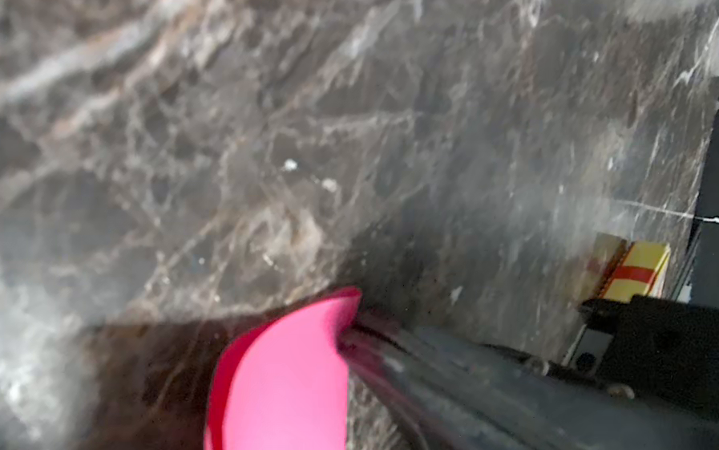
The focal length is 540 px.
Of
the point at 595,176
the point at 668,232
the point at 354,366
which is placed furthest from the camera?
the point at 668,232

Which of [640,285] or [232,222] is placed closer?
[232,222]

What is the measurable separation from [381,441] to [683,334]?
0.250 feet

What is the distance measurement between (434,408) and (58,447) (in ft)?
0.208

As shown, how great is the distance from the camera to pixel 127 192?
6.4 cm

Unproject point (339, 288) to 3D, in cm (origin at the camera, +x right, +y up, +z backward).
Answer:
(-0.5, -1.2, -10.9)

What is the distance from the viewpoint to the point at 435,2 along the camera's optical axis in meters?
0.120

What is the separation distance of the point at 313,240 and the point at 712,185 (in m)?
0.664

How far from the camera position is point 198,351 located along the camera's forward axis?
0.079 metres

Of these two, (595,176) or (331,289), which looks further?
(595,176)

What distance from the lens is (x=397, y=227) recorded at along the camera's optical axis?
12.4 centimetres

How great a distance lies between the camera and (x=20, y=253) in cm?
5.4

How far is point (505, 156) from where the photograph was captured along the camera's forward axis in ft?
0.553

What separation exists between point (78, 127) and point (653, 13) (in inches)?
11.10

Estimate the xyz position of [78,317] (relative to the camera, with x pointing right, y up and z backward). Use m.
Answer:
(-0.035, -0.011, -0.061)

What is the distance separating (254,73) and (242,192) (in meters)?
0.016

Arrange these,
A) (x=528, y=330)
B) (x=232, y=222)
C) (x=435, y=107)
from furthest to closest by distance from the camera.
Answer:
(x=528, y=330) > (x=435, y=107) > (x=232, y=222)

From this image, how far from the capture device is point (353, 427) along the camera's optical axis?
0.409 feet

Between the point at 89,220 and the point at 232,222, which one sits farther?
the point at 232,222

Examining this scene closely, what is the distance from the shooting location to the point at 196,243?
76 mm

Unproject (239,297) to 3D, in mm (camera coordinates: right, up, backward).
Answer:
(-20, -11, -85)

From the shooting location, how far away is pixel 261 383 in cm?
8.8
